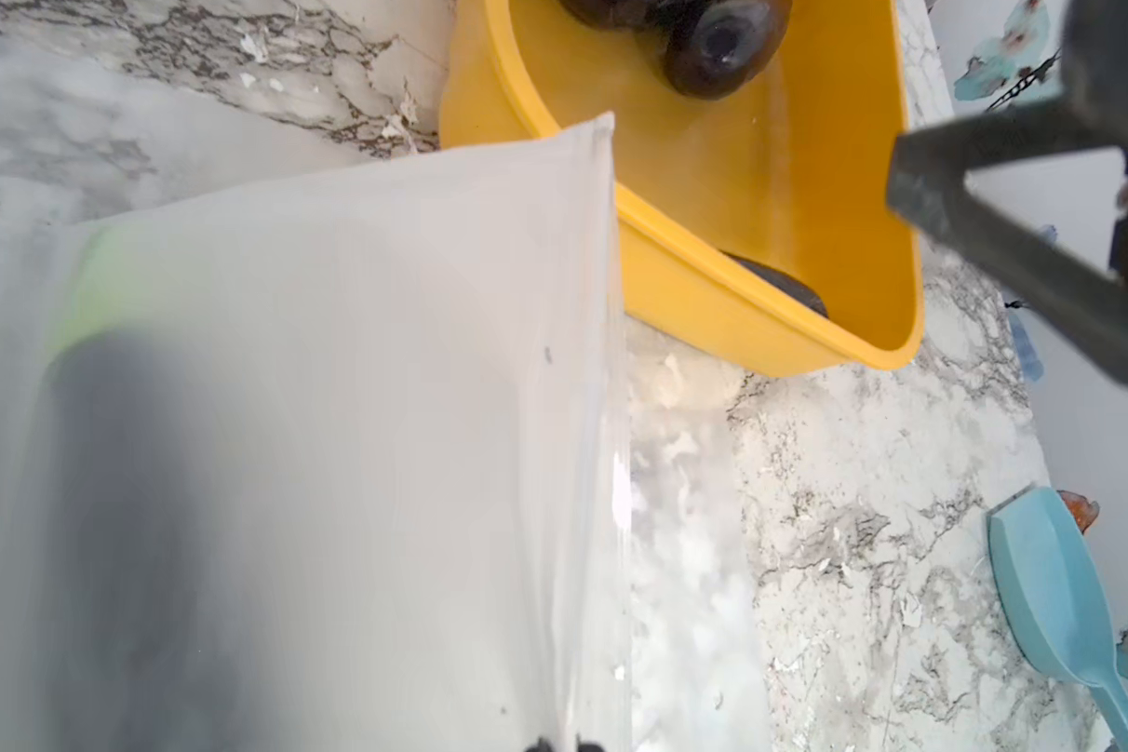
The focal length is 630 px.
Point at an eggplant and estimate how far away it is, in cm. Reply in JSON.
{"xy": [722, 46], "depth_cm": 32.2}
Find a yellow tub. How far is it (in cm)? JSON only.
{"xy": [754, 174], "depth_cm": 37.4}
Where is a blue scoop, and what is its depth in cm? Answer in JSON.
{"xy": [1052, 593], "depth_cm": 50.2}
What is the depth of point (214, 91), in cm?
20.0
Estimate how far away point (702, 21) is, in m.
0.32
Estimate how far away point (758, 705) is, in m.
0.29
